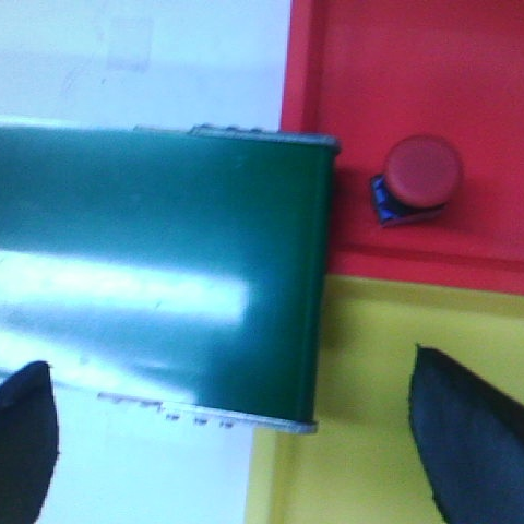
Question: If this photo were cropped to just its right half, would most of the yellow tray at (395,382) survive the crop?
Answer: Yes

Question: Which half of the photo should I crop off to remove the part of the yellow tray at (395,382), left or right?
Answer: Right

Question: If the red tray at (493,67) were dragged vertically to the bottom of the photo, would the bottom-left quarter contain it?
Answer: No

